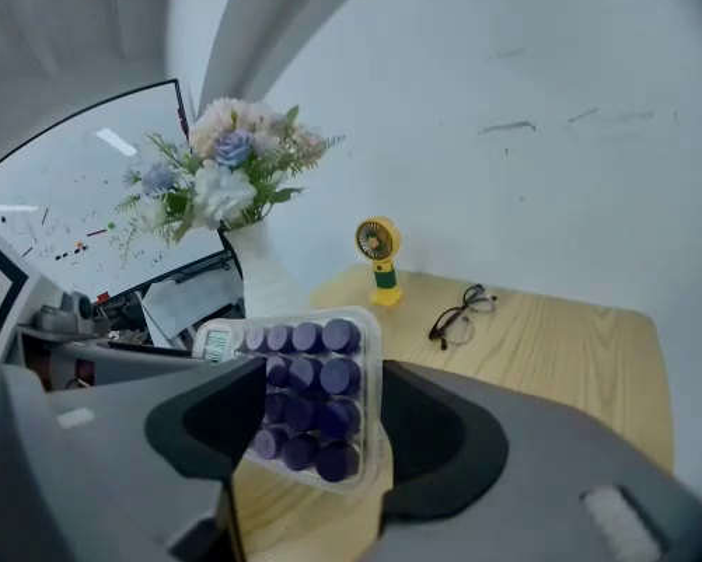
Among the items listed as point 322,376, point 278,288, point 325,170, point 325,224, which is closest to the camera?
point 322,376

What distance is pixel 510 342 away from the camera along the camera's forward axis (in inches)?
9.07

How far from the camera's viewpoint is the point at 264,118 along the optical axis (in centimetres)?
17.7

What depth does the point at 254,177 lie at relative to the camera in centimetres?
17.7

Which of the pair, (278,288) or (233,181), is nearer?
(233,181)

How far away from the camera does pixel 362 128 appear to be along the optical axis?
357 mm

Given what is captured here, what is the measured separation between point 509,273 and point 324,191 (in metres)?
0.457

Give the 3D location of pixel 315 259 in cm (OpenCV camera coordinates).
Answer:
(-12.1, -7.3, 72.4)

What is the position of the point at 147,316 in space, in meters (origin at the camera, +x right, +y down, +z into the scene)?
(-0.884, 0.183, 0.688)

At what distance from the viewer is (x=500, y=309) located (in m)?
0.283

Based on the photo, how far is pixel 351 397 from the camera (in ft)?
0.307

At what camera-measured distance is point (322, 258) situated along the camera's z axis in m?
0.689

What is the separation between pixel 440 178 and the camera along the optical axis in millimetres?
313

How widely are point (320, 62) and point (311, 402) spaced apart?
582 millimetres

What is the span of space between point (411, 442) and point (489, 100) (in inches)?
14.37

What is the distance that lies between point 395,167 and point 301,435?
1.329ft

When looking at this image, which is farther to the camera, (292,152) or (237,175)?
(292,152)

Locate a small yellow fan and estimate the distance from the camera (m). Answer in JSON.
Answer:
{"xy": [377, 259], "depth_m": 0.355}
